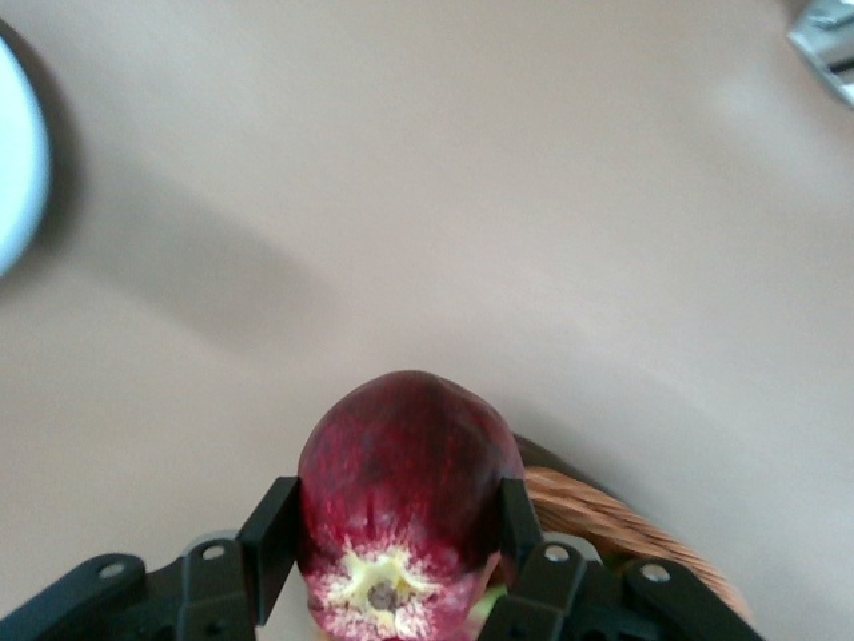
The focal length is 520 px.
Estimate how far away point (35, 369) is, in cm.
34.1
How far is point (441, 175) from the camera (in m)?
0.35
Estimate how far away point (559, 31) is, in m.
0.34
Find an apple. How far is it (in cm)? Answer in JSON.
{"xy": [404, 464], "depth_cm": 13.6}
